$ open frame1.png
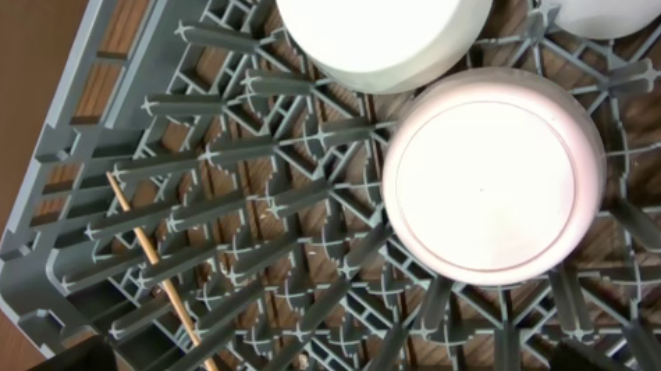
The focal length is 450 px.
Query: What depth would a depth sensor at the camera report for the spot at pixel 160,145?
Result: It's about 386 millimetres away.
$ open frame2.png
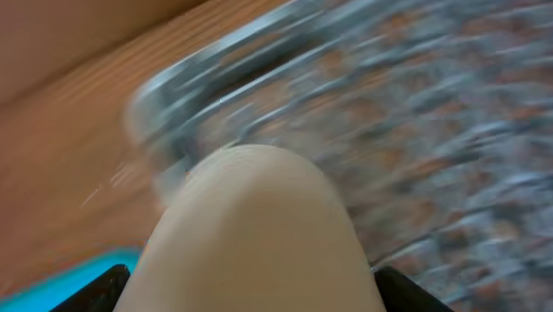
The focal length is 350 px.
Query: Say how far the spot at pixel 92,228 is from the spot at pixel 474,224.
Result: Estimated: 377 millimetres.
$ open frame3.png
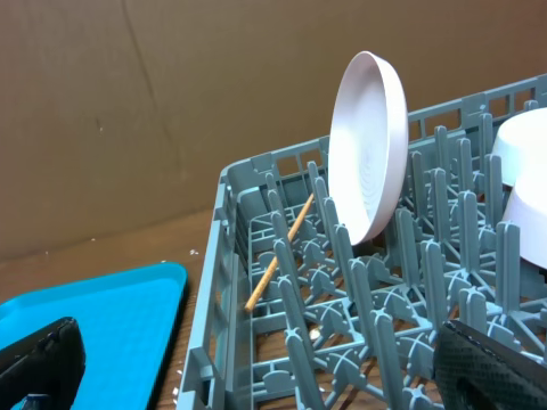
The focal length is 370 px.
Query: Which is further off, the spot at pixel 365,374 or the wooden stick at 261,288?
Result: Probably the wooden stick at 261,288.
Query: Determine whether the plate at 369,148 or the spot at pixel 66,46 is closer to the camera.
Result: Closer: the plate at 369,148
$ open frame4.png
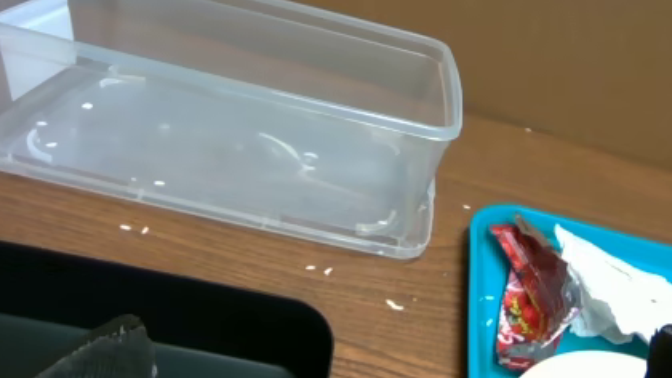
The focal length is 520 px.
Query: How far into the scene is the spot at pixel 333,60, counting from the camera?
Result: Estimated at 465 millimetres.
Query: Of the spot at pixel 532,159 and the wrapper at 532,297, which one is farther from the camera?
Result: The spot at pixel 532,159 is the farther one.
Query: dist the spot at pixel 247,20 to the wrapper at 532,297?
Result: Roughly 326 millimetres.
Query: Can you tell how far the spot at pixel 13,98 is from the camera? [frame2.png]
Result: 380 millimetres from the camera.
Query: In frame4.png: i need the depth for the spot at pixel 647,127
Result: That's 568 millimetres.
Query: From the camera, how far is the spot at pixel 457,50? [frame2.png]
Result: Looks like 345 millimetres.
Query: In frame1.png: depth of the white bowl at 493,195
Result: Roughly 209 millimetres from the viewpoint.
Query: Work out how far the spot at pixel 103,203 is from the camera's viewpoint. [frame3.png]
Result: That's 643 millimetres.
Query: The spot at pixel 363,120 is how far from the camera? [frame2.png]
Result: 348 millimetres, roughly.
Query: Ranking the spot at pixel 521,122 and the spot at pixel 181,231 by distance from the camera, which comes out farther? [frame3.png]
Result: Probably the spot at pixel 181,231.
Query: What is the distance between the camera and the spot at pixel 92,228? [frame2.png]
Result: About 357 millimetres from the camera.
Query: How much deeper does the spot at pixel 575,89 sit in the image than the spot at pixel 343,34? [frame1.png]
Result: It's 36 millimetres farther away.
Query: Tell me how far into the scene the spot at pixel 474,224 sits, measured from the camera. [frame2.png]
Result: Somewhere near 329 millimetres.
